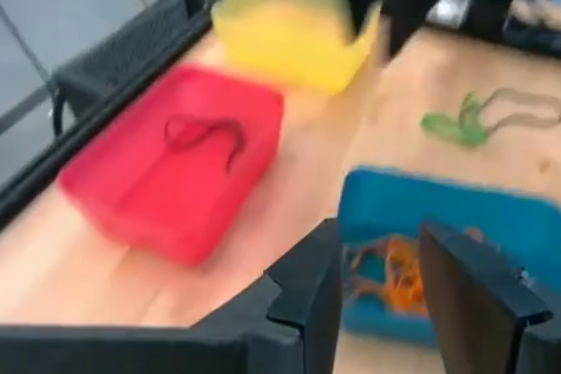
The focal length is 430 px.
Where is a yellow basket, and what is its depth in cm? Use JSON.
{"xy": [279, 17], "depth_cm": 62.8}
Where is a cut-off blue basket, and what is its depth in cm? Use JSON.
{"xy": [392, 200], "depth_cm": 38.7}
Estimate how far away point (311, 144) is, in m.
0.48
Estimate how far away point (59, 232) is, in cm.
38.2
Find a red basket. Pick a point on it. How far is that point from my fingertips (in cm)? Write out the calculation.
Where the fingertips would meet: pixel (381, 244), depth ≈ 11.0 cm
Red basket: pixel (158, 180), depth ≈ 42.7 cm
Forward = object depth − fingertip depth = 42.7 − 11.0 = 31.7 cm
Right of the fingertips ≈ -19.1 cm
Down from the fingertips ≈ -0.8 cm
Total distance = √(forward² + right² + down²) = √(31.7² + (-19.1)² + (-0.8)²) = 37.0 cm
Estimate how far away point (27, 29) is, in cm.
214.0
